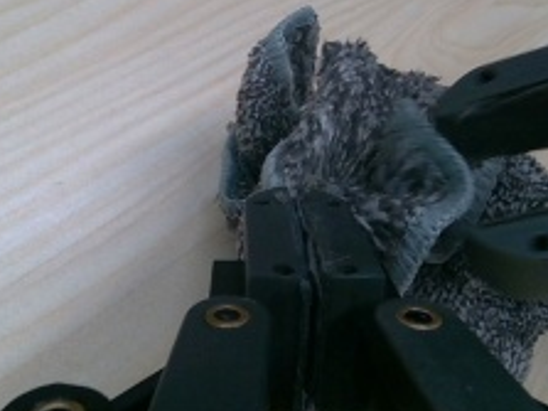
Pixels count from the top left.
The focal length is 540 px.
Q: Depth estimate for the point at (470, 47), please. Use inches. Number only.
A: 12
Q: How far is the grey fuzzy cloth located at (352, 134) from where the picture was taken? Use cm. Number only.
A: 10
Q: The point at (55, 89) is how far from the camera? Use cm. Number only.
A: 19
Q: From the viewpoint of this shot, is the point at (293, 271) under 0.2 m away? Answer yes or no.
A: yes
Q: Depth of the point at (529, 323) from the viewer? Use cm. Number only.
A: 14
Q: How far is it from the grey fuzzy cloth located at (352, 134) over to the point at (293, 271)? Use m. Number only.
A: 0.03
